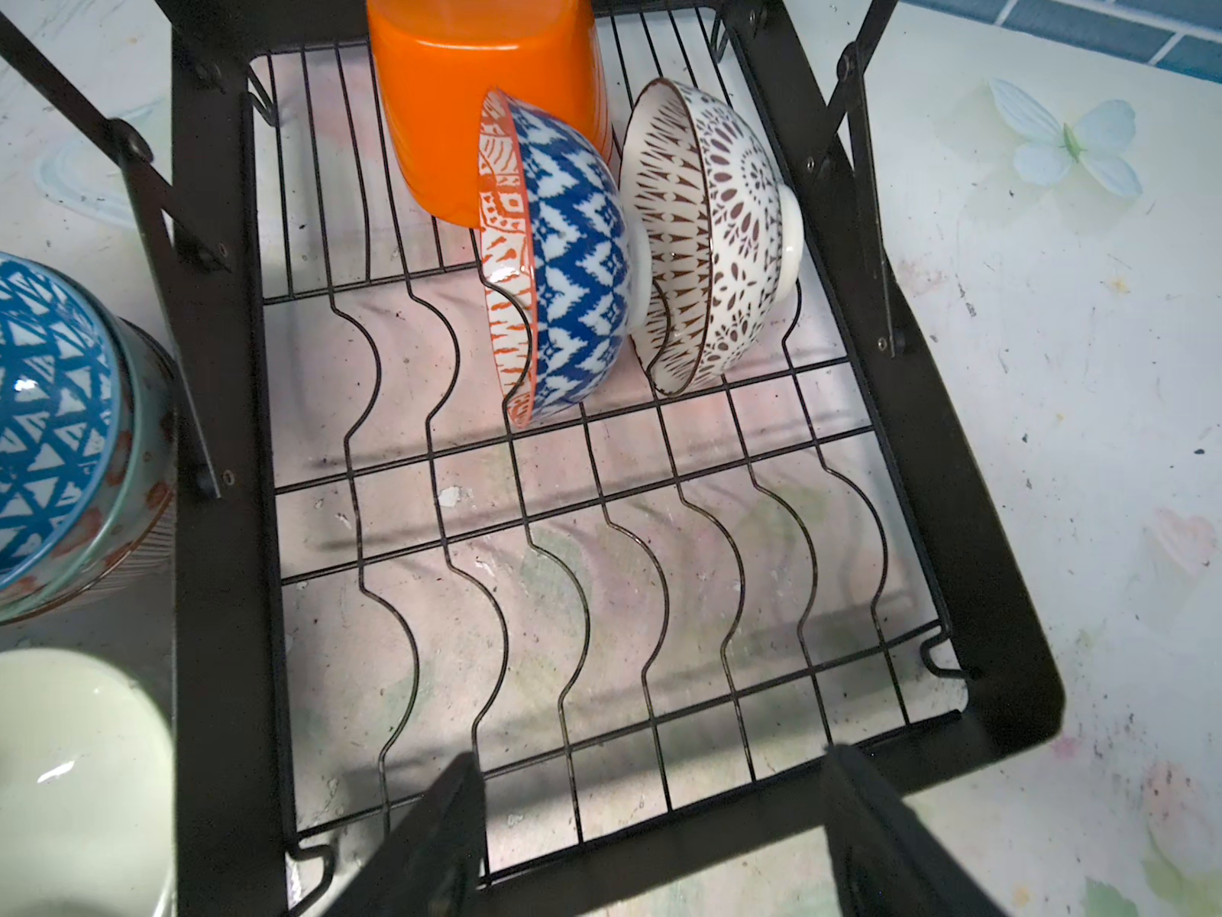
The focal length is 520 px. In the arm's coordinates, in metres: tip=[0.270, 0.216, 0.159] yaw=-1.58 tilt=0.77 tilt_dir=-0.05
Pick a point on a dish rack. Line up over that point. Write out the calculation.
Dish rack: at (745, 552)
Going straight down, the gripper lands at: (631, 704)
Error right in the image ≈ 0.054 m
Error up in the image ≈ 0.063 m
Image right, in the arm's axes = (cos(yaw), sin(yaw)) = (cos(-1.58), sin(-1.58)) = (-0.009, -1.000)
Image up, in the arm's axes = (-sin(yaw), cos(yaw)) = (1.000, -0.009)
Move = error right × image right + error up × image up = 0.054 × (-0.009, -1.000) + 0.063 × (1.000, -0.009) = (0.063, -0.055) m
New position = tip + move = (0.270, 0.216) + (0.063, -0.055) = (0.333, 0.161) m
Distance to move = √(0.063² + (-0.055)²) = 0.084 m
Lined up before moving (within 0.02 m)? 0.084 ≥ 0.02, so no
